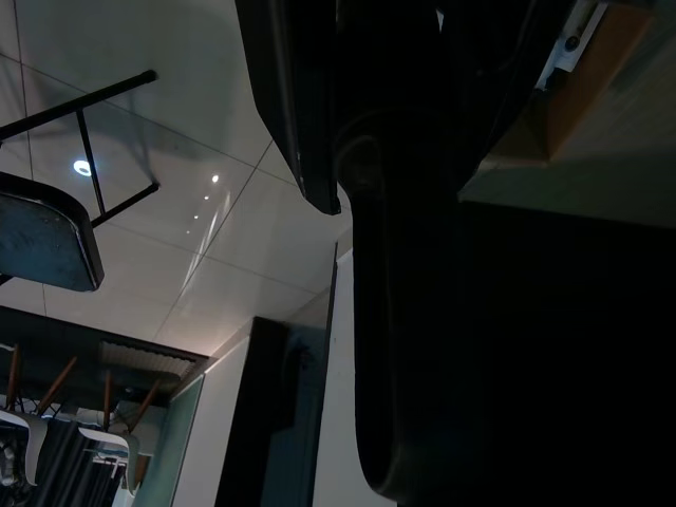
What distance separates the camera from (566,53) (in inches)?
28.76

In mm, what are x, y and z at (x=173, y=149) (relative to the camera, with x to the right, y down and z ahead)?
(-439, -297, 1112)

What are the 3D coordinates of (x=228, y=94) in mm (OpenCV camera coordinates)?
(-252, -382, 958)

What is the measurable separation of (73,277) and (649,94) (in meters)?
1.320

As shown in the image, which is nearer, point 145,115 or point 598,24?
point 598,24

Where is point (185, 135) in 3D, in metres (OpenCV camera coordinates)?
(-0.392, -0.321, 1.070)

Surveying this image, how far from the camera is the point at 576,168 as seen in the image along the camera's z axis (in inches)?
41.44

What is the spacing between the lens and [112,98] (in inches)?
38.77

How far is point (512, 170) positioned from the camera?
1077mm

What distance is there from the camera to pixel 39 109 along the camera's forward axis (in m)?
1.019

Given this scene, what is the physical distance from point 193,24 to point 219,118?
0.222m

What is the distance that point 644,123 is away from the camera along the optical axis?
932 millimetres

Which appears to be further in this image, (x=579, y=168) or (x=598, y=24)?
(x=579, y=168)

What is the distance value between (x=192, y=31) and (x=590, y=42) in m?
0.749

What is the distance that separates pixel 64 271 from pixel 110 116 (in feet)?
1.304

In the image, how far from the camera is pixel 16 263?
0.929 m

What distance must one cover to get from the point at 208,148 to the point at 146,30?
1.018 feet

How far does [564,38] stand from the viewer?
719mm

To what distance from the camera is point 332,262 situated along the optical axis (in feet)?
4.981

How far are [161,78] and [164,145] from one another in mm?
206

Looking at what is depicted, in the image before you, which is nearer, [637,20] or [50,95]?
[637,20]
